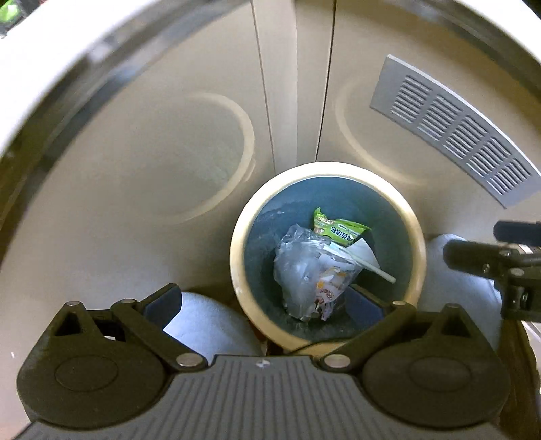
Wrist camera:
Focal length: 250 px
I'm trying to tell which is farther from the camera, point 158,175 or point 419,178.
point 419,178

Depth to point 175,171, please. Report lengths in inches. Just the number.
9.5

In this image, which is closer: point 158,107 or point 191,21?
point 191,21

the camera and point 209,101 less than 20in apart? (Y/N)
Y

What is the depth value of point 276,173 (inches)? Just the number.
17.7

I need the actual distance from point 158,175 to point 209,101, not the on-screen one. Report lengths in inches. Just the number.
3.4

